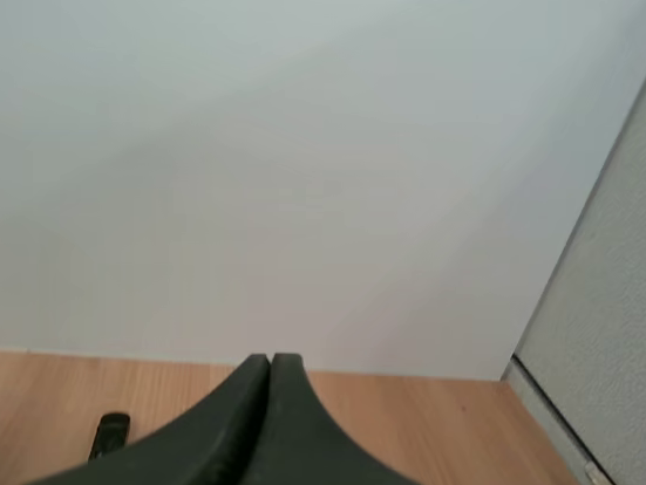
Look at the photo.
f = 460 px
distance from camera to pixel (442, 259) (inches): 21.3
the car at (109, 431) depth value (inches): 16.5
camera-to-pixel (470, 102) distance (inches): 18.0
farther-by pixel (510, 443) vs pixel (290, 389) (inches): 17.4
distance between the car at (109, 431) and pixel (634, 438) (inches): 20.6
